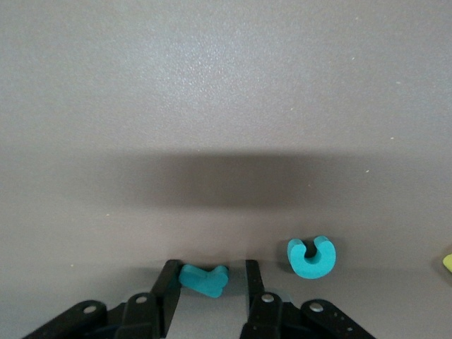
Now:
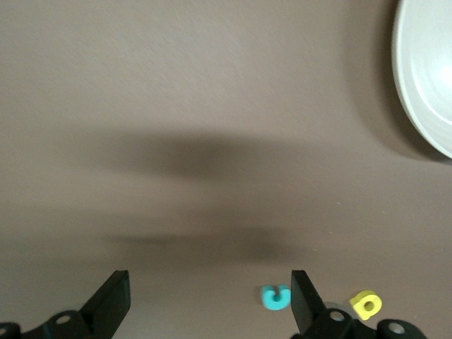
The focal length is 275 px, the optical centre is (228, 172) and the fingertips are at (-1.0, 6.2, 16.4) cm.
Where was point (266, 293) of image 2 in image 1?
[294, 251]
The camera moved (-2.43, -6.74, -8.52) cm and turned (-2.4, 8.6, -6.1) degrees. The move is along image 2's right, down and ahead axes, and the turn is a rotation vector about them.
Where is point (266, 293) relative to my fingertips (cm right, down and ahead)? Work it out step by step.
In image 1: (294, 251)
Lens distortion: small
Corrected for the turn = (294, 251) rotated by (2.4, -8.6, 6.1) degrees = (243, 241)
Parallax in y = 241 - 293 = -52 px
Pixels from centre = 241 - 172 = 69 px
Depth = (focal length * move down - pixels from centre * move ahead) / parallax = (275 * (-6.74) - 69 * (-8.52)) / (-52) = (-1853.5 - (-587.88)) / (-52) = -1265.62 / (-52) = 24.3 cm
Right of the camera = (x - centre x) * depth / focal length = (266 - 228) * 24.3 / 275 = 3.4 cm
Down from the camera = (y - centre y) * depth / focal length = (293 - 172) * 24.3 / 275 = 10.7 cm
From the fingertips = (right, down, depth) - fingertips = (3.4, 10.7, 24.3) - (-1.0, 6.2, 16.4) = (4.4, 4.5, 7.9) cm
Is that point where the fingertips would close? no
